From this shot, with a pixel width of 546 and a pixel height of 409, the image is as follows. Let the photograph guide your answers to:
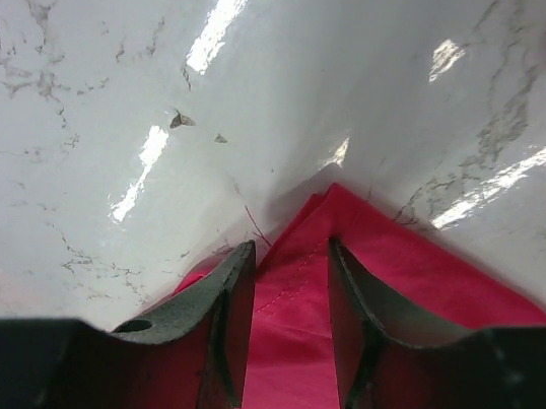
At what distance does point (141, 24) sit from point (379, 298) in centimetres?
10.0

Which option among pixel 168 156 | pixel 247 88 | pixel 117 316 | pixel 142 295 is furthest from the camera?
pixel 117 316

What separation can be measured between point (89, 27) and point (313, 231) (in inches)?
3.95

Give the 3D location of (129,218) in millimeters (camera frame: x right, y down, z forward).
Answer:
(-64, 6, 180)

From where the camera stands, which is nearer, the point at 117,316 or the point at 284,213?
the point at 284,213

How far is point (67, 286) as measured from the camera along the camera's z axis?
23.7cm

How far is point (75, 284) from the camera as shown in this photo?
9.18 inches

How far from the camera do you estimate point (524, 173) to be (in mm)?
122

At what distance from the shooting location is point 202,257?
0.618ft

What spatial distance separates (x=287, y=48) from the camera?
0.11 meters

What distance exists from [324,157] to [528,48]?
0.07 meters

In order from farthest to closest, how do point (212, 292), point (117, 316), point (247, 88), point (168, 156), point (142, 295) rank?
point (117, 316) > point (142, 295) > point (168, 156) > point (247, 88) > point (212, 292)

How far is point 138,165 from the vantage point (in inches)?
6.16

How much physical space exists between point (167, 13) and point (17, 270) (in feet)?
0.63

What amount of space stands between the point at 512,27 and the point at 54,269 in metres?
0.24

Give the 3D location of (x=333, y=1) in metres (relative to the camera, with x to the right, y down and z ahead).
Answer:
(0.016, -0.052, 0.101)

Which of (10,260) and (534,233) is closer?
(534,233)

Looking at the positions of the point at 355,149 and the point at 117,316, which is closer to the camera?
the point at 355,149

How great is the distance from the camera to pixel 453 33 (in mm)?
99

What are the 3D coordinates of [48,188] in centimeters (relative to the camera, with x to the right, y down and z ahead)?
(-9.8, -0.7, 17.7)

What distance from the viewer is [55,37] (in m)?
0.13

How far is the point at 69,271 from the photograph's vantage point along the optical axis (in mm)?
224

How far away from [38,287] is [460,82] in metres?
0.25
